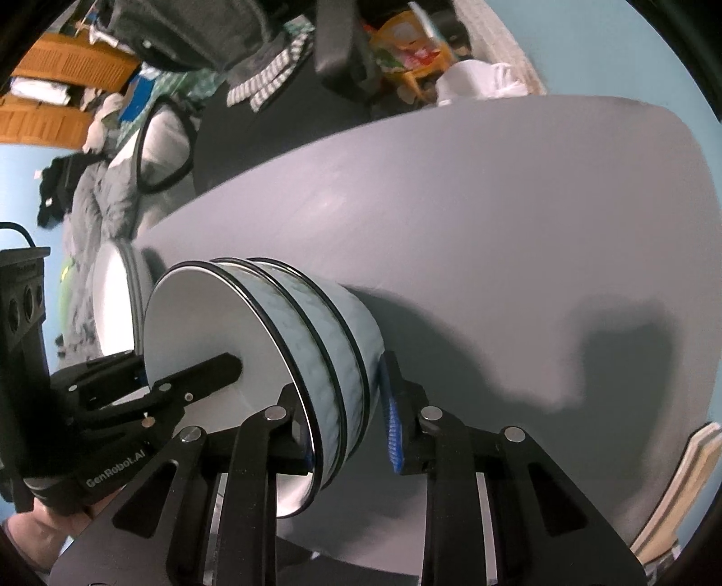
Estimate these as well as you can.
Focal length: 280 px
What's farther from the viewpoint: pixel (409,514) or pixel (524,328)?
From the camera's viewpoint, the farther of pixel (409,514) and pixel (524,328) is pixel (409,514).
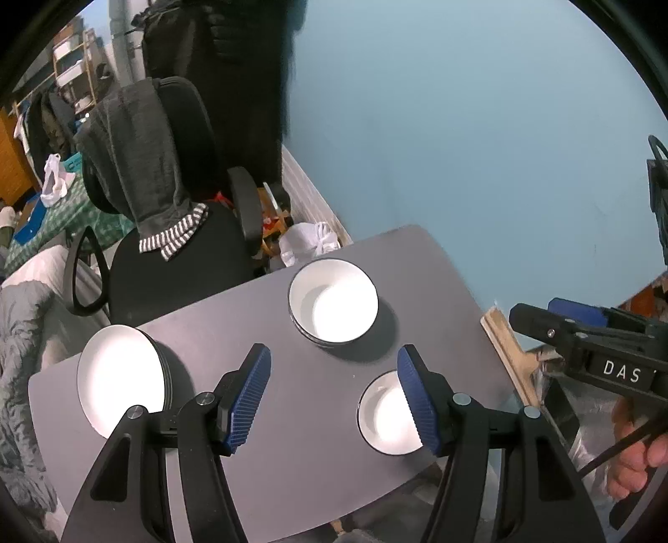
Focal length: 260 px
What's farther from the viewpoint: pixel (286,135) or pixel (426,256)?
From the camera's viewpoint, the farther of pixel (286,135) and pixel (426,256) is pixel (286,135).
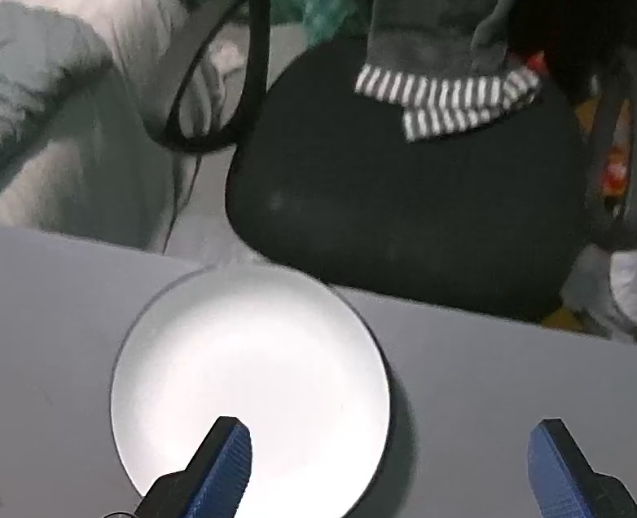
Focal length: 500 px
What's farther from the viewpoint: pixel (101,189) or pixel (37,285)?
From the camera's viewpoint, the farther of pixel (101,189) and pixel (37,285) is pixel (101,189).
